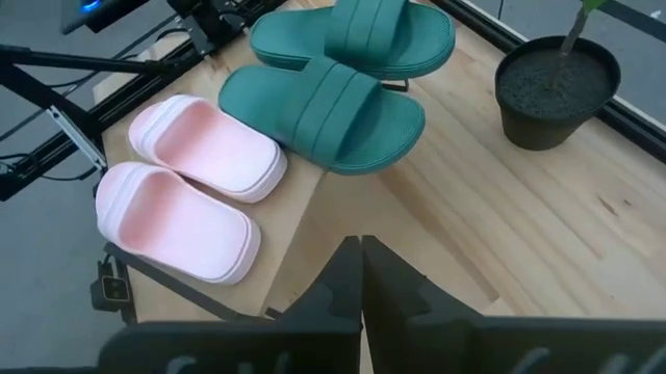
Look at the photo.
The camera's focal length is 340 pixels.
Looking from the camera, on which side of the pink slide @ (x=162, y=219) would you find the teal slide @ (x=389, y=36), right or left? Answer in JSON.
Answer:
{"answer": "right"}
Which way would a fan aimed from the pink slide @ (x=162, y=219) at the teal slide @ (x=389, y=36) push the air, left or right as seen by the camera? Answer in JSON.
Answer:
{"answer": "right"}
